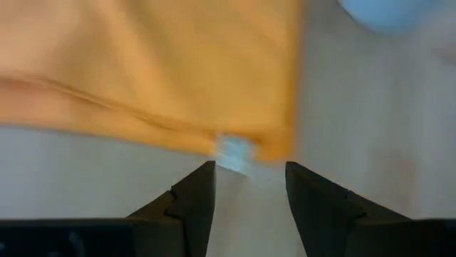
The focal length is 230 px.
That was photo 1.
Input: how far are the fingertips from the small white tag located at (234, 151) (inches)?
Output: Around 2 inches.
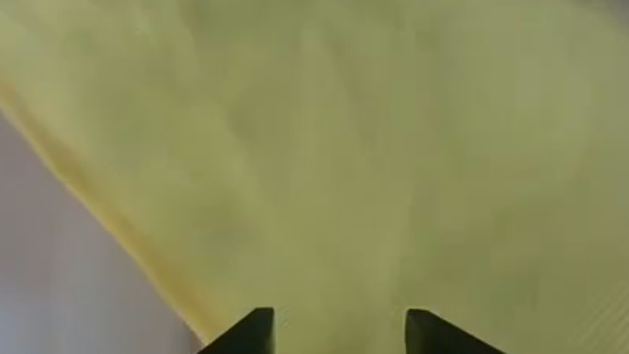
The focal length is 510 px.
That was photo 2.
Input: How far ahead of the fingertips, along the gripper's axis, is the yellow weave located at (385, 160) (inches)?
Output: Around 2 inches.
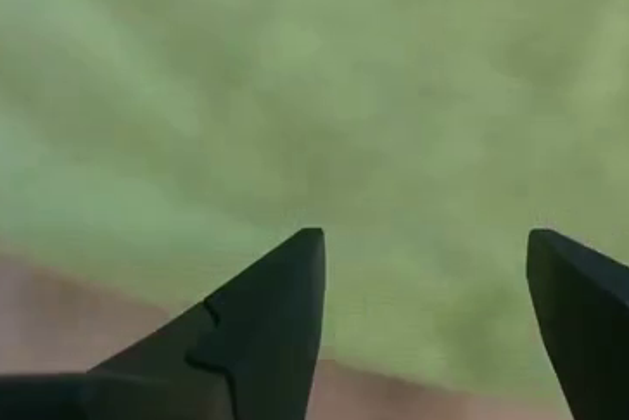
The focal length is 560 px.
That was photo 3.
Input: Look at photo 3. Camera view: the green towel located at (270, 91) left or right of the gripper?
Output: Left.
